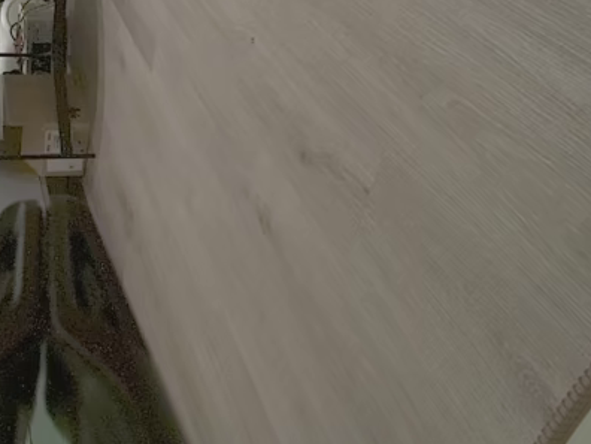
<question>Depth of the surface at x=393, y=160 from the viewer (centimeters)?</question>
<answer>Approximately 94.3 centimeters.</answer>
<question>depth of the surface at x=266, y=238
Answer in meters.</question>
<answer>1.303 meters or so.</answer>
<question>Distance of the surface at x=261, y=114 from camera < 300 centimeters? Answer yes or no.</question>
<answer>Yes</answer>
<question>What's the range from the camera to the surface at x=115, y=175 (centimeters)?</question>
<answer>The surface at x=115, y=175 sits about 233.8 centimeters away.</answer>
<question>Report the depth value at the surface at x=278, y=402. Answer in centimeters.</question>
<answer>Roughly 132.1 centimeters.</answer>
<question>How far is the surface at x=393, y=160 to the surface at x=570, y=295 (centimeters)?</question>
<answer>Best guess: 26.7 centimeters.</answer>
